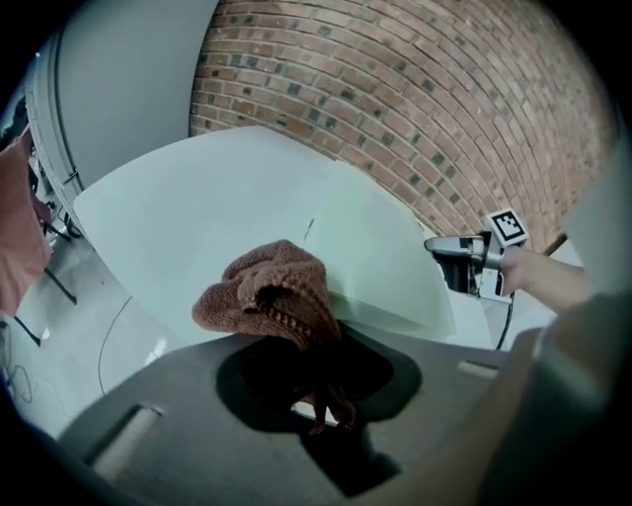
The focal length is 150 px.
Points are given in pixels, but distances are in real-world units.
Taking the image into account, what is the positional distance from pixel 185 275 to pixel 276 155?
0.36 metres

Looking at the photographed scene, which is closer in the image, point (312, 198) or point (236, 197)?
point (236, 197)

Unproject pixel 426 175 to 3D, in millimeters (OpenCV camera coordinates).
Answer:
(420, -279, 454)

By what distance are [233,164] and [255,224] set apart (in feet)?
0.55

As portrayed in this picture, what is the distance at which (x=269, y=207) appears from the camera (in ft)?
0.76

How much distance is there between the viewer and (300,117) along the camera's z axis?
426mm

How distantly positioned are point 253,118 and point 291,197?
0.49 meters

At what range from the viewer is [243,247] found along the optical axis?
0.17m

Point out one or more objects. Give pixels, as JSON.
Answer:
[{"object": "bunched brown cloth", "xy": [266, 295]}, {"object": "brick wall", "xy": [416, 89]}]

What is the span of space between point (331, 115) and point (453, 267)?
563 mm

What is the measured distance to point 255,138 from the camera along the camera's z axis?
370 millimetres

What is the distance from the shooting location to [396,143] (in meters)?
0.42

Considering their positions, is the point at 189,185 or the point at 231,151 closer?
the point at 189,185

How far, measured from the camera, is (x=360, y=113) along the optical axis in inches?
14.90

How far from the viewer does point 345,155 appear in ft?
1.62

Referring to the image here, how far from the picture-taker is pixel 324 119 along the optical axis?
418 mm

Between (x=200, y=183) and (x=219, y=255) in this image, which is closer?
(x=219, y=255)

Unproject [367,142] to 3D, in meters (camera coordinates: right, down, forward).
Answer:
(0.185, -0.372, 0.442)
